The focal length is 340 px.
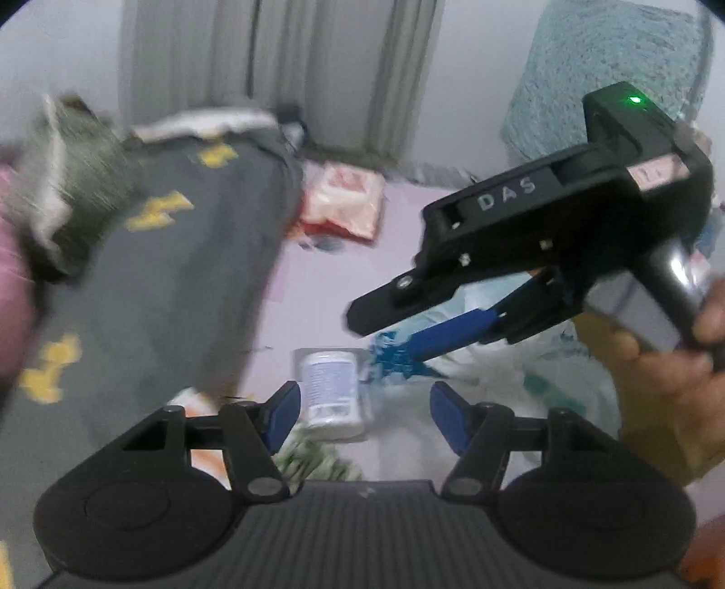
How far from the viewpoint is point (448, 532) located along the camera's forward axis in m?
0.047

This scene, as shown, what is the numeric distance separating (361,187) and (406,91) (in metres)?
1.920

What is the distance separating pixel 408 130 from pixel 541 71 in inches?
38.85

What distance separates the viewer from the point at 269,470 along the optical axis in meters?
0.066

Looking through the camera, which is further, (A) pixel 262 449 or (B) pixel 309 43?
(B) pixel 309 43

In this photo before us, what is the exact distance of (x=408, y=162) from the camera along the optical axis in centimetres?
213.4

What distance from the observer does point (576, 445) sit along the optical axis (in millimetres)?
73

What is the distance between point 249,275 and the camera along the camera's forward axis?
0.327 metres

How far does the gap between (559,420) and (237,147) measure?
1.854 ft

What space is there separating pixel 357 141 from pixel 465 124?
0.775 m

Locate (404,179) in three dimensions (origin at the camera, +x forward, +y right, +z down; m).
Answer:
(1.952, 0.231, -0.795)

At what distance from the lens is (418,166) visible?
2.079m

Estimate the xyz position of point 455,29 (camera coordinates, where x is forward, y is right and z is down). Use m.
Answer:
(1.450, 0.532, -1.674)

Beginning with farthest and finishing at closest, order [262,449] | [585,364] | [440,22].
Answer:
[440,22], [585,364], [262,449]

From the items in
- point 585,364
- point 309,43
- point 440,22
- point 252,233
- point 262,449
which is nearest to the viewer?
point 262,449

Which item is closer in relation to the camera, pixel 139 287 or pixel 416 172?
pixel 139 287

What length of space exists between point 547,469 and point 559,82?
1.923 metres

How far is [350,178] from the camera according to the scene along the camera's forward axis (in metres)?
0.524

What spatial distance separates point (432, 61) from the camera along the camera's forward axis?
63.98 inches

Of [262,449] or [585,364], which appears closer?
[262,449]

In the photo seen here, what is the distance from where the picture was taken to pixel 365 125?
212.1 cm

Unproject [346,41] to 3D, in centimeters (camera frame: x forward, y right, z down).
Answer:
(172.3, -13.2, -178.7)

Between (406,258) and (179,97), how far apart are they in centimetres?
249.4
